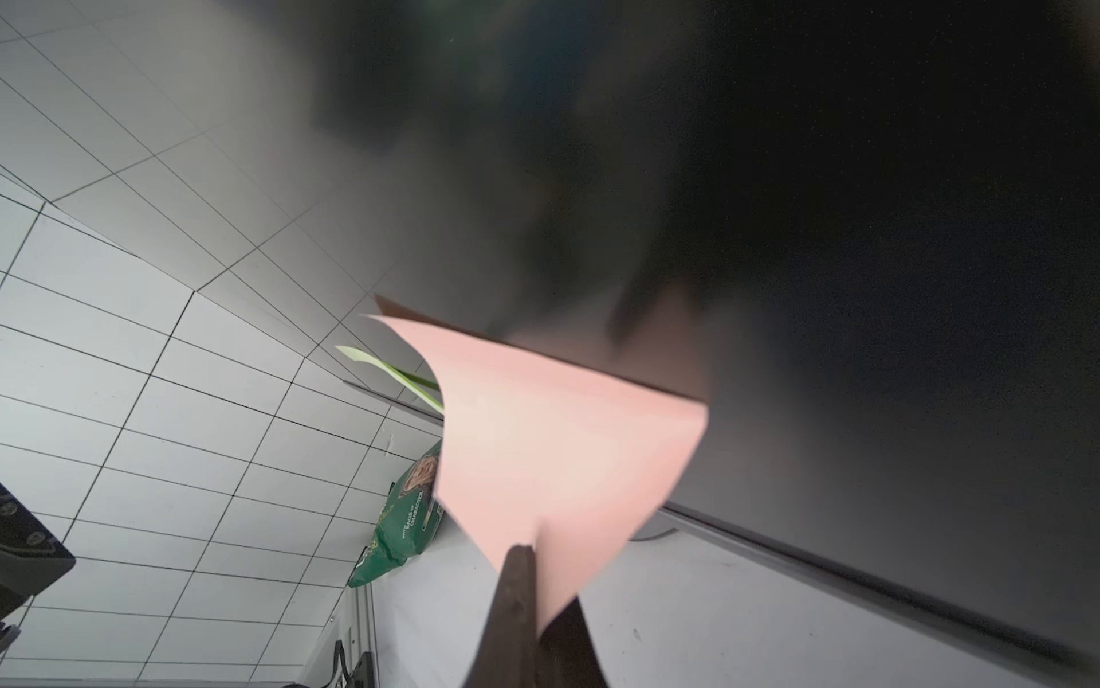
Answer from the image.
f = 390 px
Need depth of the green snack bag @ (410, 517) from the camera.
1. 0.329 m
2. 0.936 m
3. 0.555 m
3. 0.555 m
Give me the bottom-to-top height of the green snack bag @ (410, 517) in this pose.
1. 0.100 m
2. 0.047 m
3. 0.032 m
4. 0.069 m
4. 0.069 m
